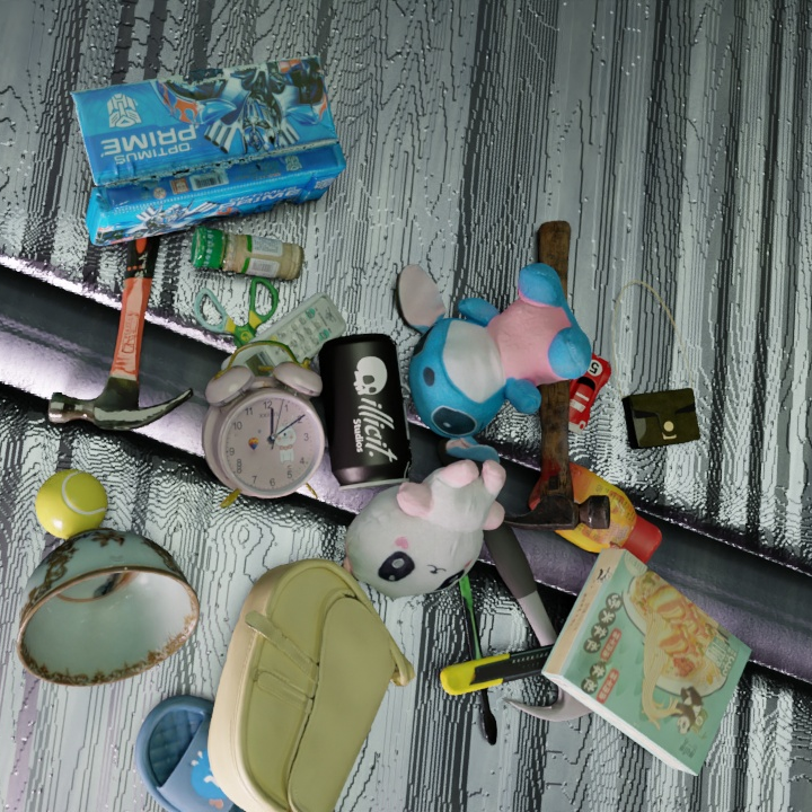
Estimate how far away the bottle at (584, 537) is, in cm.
105.6
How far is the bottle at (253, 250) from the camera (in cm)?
102.9
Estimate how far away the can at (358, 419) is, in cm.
101.6
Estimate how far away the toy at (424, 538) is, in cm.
97.9
